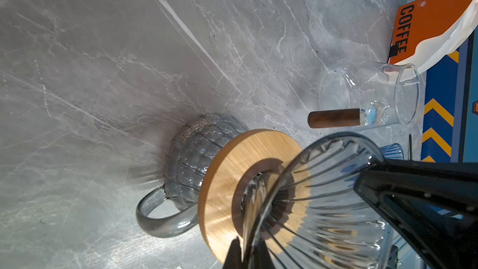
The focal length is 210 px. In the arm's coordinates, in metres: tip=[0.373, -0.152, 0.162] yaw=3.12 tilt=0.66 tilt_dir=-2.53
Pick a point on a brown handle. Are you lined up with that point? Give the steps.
Brown handle: pixel (343, 117)
Where the gripper would land, going straight down: (206, 210)
Gap right in the picture ~ 0.196 m
Gap up in the picture ~ 0.050 m
Picture right, in the arm's axes = (cos(yaw), sin(yaw)) = (cos(3.12), sin(3.12)) = (-1.000, 0.022)
Picture up, in the arm's axes = (-sin(yaw), cos(yaw)) = (-0.022, -1.000)
Move = gap right * picture right + gap up * picture up = 0.196 * (-1.000, 0.022) + 0.050 * (-0.022, -1.000) = (-0.197, -0.046) m
New position = tip + move = (0.373, -0.152) + (-0.197, -0.046) = (0.176, -0.198) m
Distance to move = sqrt((-0.197)**2 + (-0.046)**2) = 0.202 m
Lined up (within 0.02 m)? 0.202 >= 0.02, so no
